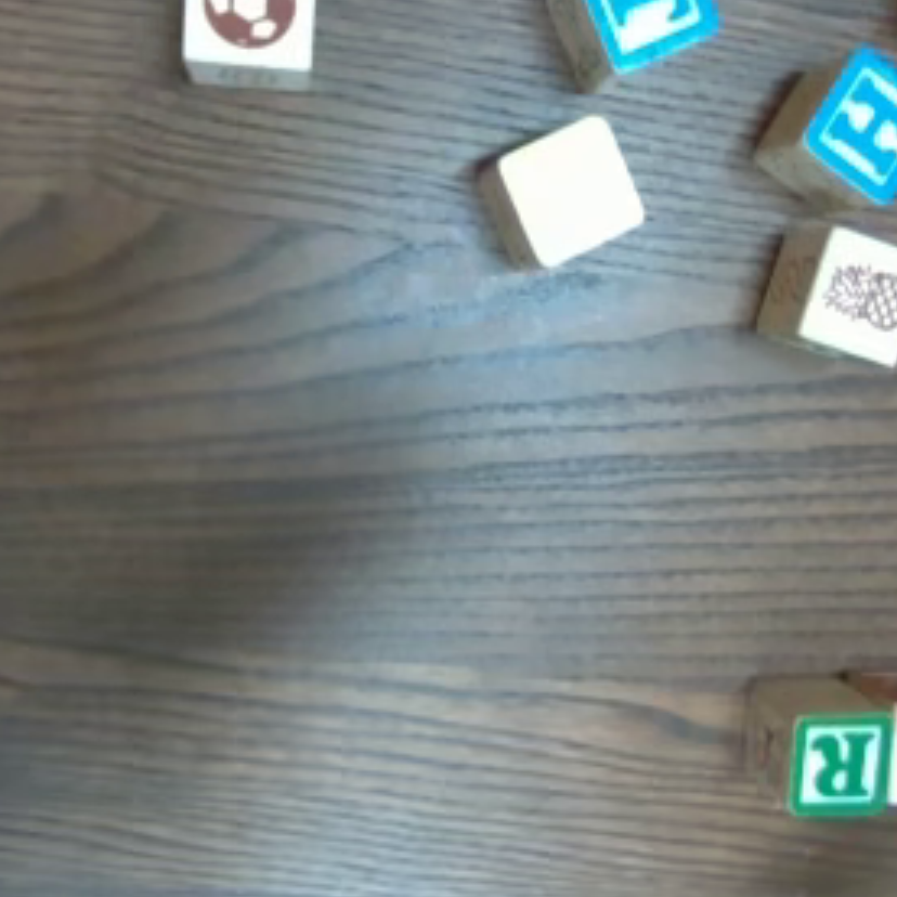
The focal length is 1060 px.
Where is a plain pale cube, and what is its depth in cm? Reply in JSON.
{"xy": [557, 186], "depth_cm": 26.3}
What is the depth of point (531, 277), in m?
0.297
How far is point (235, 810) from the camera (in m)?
0.306
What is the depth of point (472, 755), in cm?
31.4
